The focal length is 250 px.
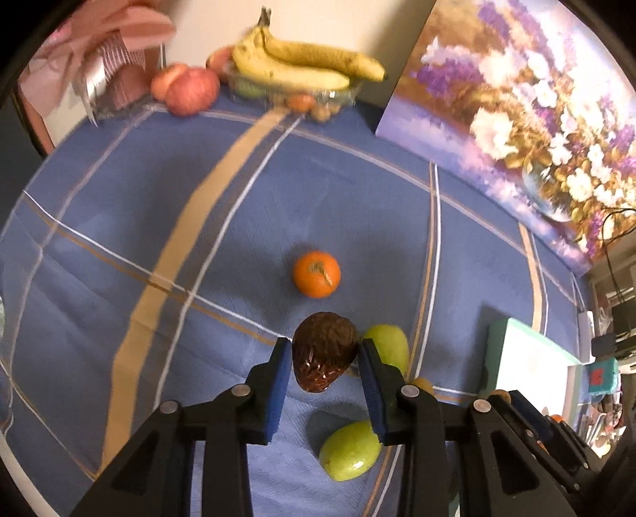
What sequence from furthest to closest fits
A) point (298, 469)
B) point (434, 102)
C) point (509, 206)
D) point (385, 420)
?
point (509, 206) > point (434, 102) > point (298, 469) > point (385, 420)

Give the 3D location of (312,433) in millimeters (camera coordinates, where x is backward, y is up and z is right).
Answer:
(-158, -116, -7)

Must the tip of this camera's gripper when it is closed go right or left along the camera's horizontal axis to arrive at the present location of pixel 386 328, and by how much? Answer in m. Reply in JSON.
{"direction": "right", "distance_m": 0.047}

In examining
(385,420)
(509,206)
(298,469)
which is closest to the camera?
(385,420)

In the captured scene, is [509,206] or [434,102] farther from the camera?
[509,206]

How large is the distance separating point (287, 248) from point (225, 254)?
0.052 m

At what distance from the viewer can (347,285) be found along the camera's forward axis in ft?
0.669

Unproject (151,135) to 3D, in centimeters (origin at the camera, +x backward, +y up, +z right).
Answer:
(-22.0, 18.8, -22.3)

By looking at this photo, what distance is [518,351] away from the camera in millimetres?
223

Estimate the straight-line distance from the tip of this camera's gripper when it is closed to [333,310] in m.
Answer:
0.065

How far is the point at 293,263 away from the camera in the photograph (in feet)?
0.657

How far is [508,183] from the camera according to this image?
0.909ft

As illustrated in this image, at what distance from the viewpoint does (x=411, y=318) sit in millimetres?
207

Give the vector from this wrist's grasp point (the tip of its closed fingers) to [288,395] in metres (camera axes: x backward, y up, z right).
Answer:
(-0.035, -0.051, -0.024)

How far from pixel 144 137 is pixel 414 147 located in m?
0.373

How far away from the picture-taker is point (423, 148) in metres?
0.287

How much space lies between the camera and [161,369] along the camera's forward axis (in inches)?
5.81

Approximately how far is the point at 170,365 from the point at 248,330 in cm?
6.9

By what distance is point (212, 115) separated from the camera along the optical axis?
249 millimetres

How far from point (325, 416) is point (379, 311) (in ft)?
0.318

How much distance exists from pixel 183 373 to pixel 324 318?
0.399ft

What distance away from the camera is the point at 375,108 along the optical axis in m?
0.329

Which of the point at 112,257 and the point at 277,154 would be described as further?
the point at 277,154

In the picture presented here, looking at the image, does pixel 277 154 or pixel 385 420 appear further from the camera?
pixel 277 154

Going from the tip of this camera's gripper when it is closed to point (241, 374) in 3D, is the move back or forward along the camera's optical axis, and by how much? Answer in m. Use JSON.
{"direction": "forward", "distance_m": 0.032}

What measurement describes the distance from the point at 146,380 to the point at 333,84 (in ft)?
1.200

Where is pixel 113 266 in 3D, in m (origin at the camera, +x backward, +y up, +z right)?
(-0.161, 0.012, -0.189)
